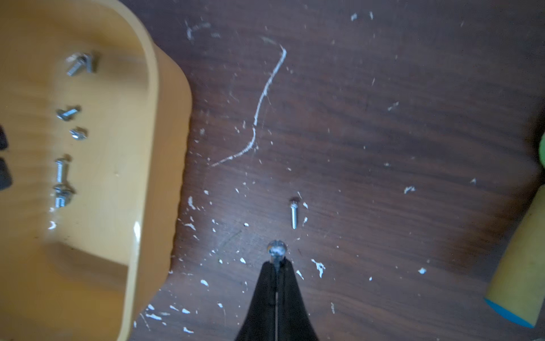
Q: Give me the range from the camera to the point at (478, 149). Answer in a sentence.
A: The point at (478, 149) lies at roughly 16.4 cm from the camera.
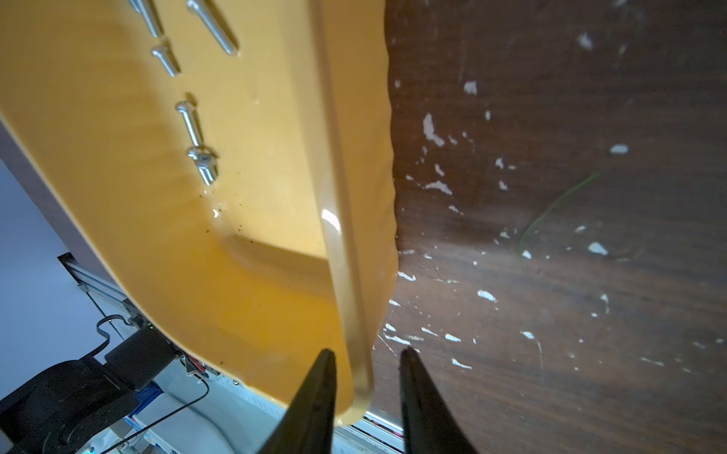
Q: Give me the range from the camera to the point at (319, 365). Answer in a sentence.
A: The point at (319, 365) lies at roughly 8.1 cm from the camera.
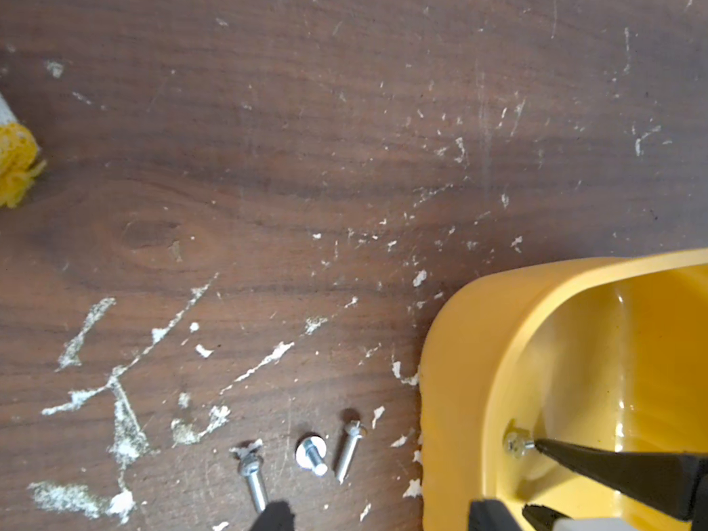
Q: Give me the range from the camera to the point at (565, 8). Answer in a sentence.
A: The point at (565, 8) lies at roughly 21.4 cm from the camera.
